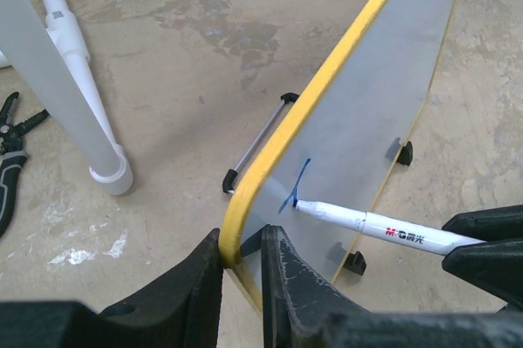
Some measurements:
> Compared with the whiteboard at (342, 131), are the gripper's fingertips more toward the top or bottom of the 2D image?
Bottom.
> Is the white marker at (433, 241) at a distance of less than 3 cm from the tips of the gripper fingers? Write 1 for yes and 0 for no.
0
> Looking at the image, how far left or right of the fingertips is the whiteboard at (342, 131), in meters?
0.044 m right.
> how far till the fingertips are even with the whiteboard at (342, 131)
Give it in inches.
2.3 in.
